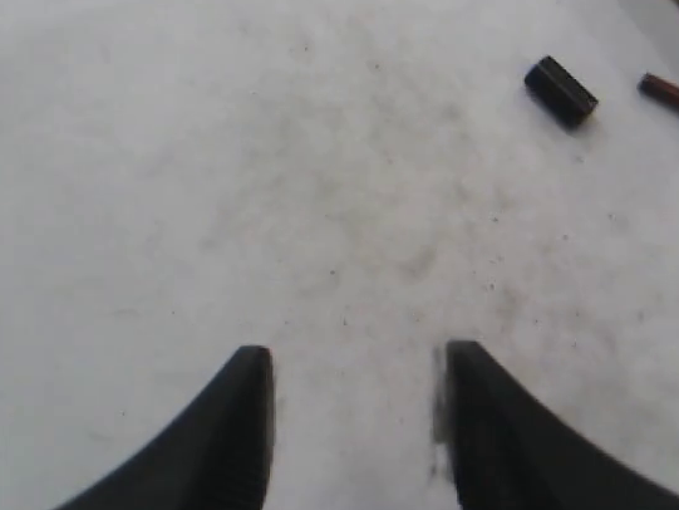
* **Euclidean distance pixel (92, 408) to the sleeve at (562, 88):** 0.253 m.
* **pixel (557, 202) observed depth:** 0.281 m.
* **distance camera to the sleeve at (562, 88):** 0.283 m.
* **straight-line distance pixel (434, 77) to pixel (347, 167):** 0.067 m.
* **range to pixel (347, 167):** 0.295 m.
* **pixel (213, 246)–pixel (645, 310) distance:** 0.193 m.
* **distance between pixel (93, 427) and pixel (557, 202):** 0.225 m.
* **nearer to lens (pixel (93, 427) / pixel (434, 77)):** Pixel (93, 427).
